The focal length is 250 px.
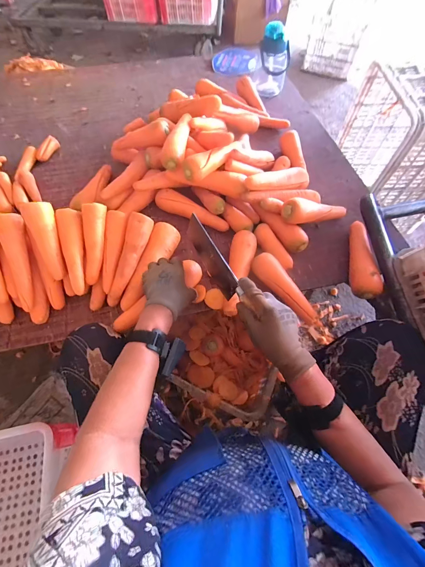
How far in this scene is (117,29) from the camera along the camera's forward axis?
168.5 cm

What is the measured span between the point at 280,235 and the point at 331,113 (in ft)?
4.343

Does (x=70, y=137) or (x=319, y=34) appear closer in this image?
(x=70, y=137)

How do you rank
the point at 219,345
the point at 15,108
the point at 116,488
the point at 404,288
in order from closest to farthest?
the point at 116,488, the point at 404,288, the point at 219,345, the point at 15,108

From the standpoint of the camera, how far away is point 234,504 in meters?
0.255

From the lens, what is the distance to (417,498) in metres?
0.316

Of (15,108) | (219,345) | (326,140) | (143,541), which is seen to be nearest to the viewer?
(143,541)

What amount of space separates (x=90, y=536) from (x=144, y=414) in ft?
0.573

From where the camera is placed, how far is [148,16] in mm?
1523

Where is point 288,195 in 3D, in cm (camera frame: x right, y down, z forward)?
(19.0, -21.9, 63.4)

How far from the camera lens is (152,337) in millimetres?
413

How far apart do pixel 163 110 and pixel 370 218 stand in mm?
643

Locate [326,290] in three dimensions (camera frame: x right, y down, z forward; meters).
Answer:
(0.433, 0.027, 0.962)

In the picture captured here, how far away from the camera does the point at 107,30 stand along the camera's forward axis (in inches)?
66.66

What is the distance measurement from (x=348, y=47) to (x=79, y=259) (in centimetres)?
190.9

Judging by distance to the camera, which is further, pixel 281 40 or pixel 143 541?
pixel 281 40

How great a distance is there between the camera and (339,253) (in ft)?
2.041

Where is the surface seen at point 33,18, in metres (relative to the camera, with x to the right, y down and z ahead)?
(-1.143, -1.695, 1.622)

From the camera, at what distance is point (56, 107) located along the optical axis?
91.0 centimetres

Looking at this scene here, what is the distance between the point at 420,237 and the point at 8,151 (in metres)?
1.513

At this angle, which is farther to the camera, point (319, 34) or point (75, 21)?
point (75, 21)

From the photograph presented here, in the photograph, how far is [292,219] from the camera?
1.915ft

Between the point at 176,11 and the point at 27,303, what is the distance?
1929mm
